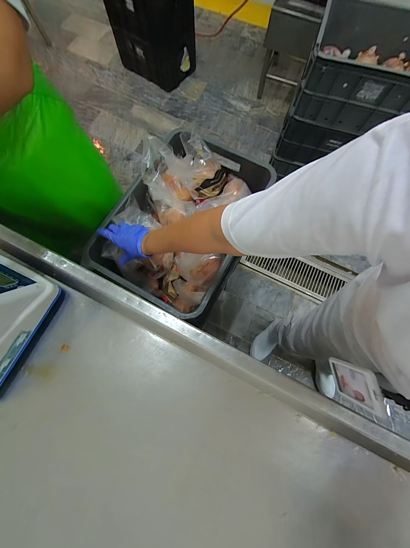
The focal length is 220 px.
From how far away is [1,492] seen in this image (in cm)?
44.3

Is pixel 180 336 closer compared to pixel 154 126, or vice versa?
pixel 180 336

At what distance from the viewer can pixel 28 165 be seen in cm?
48.5

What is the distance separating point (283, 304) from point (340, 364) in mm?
901

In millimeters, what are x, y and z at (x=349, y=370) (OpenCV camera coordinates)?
(237, 158, 363)

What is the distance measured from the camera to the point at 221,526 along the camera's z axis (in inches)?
14.92

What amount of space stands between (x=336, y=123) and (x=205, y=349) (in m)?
1.10

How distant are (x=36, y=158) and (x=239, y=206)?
0.48 meters

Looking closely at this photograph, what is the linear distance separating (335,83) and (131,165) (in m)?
1.21

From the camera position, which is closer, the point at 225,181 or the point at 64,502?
the point at 64,502

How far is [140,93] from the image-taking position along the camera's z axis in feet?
5.78

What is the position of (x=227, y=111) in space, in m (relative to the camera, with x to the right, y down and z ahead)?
(0.164, -1.201, 1.641)

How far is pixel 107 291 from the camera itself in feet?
1.52

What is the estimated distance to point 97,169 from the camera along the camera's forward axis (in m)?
0.62

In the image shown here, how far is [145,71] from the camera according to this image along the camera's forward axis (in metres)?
1.78

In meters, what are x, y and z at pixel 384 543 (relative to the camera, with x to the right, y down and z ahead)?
(0.317, 0.475, 0.391)

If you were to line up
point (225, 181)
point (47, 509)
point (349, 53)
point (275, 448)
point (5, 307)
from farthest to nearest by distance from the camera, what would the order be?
point (349, 53)
point (225, 181)
point (47, 509)
point (275, 448)
point (5, 307)

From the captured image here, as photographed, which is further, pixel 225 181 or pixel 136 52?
pixel 136 52

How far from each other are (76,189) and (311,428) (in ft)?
2.51

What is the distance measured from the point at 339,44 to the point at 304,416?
1.37m

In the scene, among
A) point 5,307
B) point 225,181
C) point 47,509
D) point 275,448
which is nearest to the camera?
point 5,307

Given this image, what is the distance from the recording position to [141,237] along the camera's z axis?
53.6 centimetres

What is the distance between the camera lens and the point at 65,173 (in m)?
0.55
